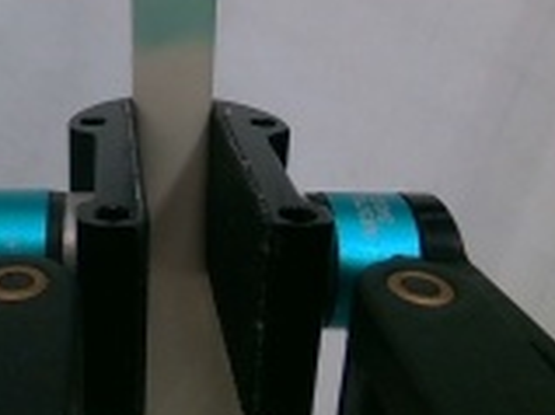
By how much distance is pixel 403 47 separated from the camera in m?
0.200

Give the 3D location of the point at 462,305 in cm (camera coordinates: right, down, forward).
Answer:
(1.6, 0.8, 7.4)

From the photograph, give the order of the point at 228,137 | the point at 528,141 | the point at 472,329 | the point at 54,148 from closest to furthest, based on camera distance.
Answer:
the point at 472,329 < the point at 228,137 < the point at 54,148 < the point at 528,141

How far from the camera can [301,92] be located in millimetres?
193

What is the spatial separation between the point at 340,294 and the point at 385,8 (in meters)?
0.133

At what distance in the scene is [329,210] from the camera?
0.284 feet

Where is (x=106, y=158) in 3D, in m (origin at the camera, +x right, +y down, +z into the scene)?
(-0.020, -0.006, 0.089)

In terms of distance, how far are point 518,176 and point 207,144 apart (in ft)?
0.378

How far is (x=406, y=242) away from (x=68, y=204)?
1.44 inches

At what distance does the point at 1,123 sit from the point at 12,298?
121 mm

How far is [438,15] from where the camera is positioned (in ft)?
0.668

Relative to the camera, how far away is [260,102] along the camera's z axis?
7.48 inches

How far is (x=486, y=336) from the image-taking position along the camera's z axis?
7.0 centimetres

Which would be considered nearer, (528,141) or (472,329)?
(472,329)

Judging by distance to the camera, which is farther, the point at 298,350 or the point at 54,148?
the point at 54,148

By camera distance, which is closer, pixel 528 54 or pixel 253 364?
pixel 253 364

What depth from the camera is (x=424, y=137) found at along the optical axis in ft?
0.645

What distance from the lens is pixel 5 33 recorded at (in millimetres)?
180

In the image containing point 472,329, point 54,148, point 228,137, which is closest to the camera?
point 472,329

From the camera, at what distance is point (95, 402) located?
0.080 metres

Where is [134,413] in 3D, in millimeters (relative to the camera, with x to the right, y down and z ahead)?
(-15, 22, 82)
